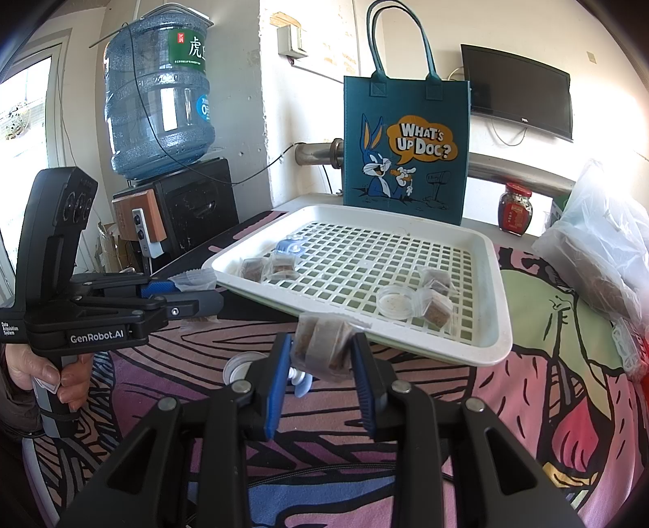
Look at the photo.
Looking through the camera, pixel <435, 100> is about 14 in away.
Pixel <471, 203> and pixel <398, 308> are 57 in apart.
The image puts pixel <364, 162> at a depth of 19 in.
